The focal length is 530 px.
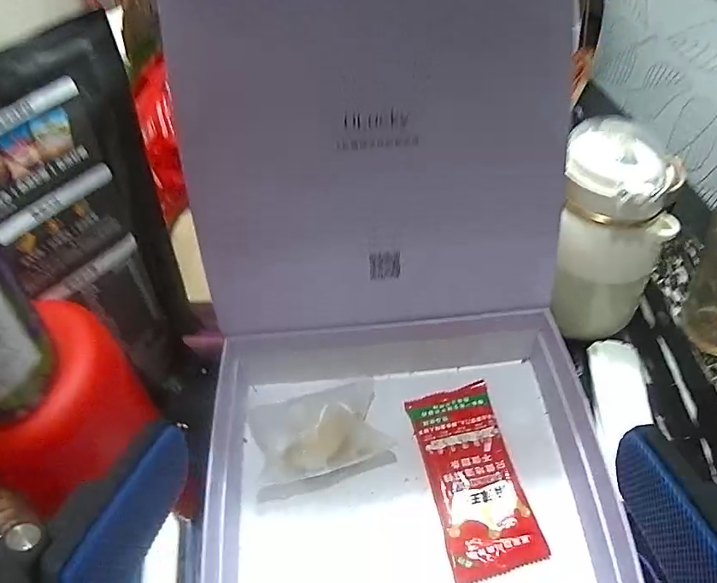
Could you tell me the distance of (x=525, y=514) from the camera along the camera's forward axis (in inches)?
11.15

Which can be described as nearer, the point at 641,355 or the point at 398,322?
the point at 398,322

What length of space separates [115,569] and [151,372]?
0.281 m

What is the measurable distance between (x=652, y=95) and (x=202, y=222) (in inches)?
25.80

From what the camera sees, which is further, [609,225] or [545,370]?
[545,370]

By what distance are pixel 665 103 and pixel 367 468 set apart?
62.8 cm

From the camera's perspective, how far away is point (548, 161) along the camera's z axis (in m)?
0.278

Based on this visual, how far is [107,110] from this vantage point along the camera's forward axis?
9.95 inches

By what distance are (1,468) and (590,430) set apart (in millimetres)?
305

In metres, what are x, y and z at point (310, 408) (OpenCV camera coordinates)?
(-0.033, 0.080, 0.355)

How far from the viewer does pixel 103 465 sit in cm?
21.1

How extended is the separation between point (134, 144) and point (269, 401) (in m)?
0.194

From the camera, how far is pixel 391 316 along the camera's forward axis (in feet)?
1.095

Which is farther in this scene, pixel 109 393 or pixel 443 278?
pixel 443 278

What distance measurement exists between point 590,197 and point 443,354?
0.479 feet

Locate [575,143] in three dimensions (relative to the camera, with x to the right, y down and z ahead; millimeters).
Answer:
(140, -96, 310)

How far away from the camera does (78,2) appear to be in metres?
0.576

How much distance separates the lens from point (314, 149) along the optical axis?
10.68 inches

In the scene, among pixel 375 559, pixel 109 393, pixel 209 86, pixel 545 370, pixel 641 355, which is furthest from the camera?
pixel 641 355

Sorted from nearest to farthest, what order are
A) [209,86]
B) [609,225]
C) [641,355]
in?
1. [209,86]
2. [609,225]
3. [641,355]

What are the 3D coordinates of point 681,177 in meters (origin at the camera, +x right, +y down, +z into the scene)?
(0.299, -0.105, 0.412)

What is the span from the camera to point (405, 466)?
12.66 inches

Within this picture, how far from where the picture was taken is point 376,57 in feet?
0.805
